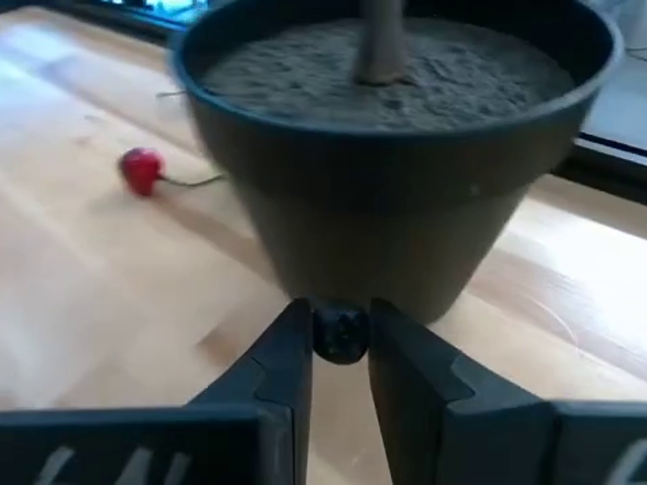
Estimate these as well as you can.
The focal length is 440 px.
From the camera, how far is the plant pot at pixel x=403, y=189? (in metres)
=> Roughly 0.098 m
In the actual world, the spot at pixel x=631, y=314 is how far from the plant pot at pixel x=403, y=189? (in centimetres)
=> Roughly 13.4 cm
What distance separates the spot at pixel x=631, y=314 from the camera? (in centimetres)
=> Roughly 17.5 cm
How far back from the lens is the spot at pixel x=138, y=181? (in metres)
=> Roughly 0.227 m
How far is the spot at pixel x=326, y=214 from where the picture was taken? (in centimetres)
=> Roughly 10.8 cm
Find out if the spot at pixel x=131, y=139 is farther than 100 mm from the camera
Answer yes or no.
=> Yes
